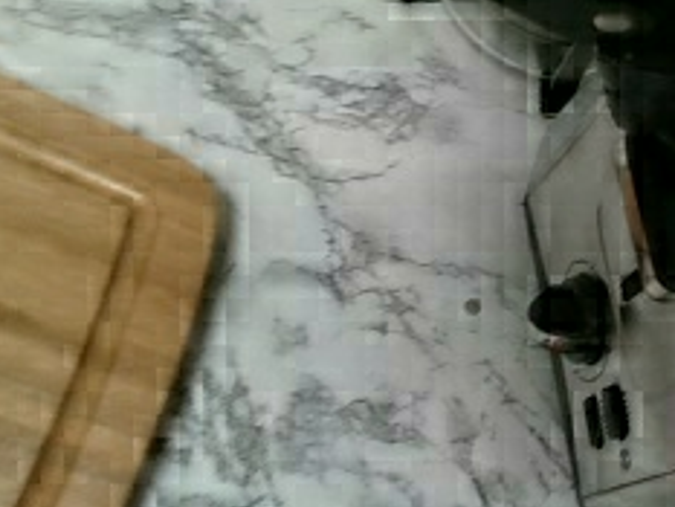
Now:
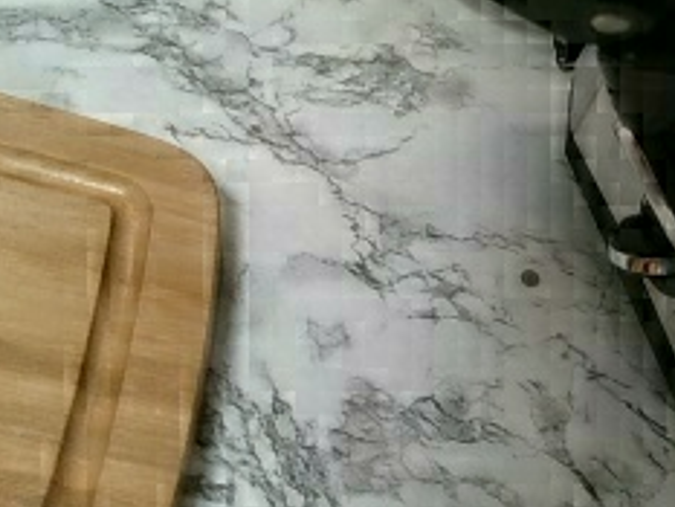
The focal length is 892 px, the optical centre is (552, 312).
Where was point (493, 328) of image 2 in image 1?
[431, 347]
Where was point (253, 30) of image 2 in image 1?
[276, 47]
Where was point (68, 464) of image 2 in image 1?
[63, 424]
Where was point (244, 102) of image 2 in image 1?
[257, 115]
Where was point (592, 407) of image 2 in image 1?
[500, 427]
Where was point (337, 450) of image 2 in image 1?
[280, 434]
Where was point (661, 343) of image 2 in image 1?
[564, 388]
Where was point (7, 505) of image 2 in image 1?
[10, 450]
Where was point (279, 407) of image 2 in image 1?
[239, 390]
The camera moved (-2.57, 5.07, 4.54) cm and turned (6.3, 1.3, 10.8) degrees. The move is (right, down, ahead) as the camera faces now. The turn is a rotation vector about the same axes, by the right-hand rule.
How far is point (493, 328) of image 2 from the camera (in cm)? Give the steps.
Same point in image 1: (431, 347)
Lens distortion: small
Corrected for the turn = (431, 347) rotated by (-6.3, -1.3, -10.8) degrees = (427, 470)
Disparity in y = 470 − 328 = 142 px
Pixels from centre = 470 − 312 = 158 px
Depth = (focal length × move down − pixels from centre × move ahead) ÷ disparity = (892 × 5.07 − 158 × 4.54) ÷ 142 = (4522.44 − 717.32) ÷ 142 = 3805.12 ÷ 142 = 26.8 cm
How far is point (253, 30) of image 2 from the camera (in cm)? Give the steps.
Same point in image 1: (276, 47)
Lens distortion: small
Corrected for the turn = (276, 47) rotated by (-6.3, -1.3, -10.8) degrees = (225, 205)
Disparity in y = 205 − 30 = 175 px
Pixels from centre = 205 − 312 = -107 px
Depth = (focal length × move down − pixels from centre × move ahead) ÷ disparity = (892 × 5.07 − (-107) × 4.54) ÷ 175 = (4522.44 − (-485.78)) ÷ 175 = 5008.22 ÷ 175 = 28.6 cm
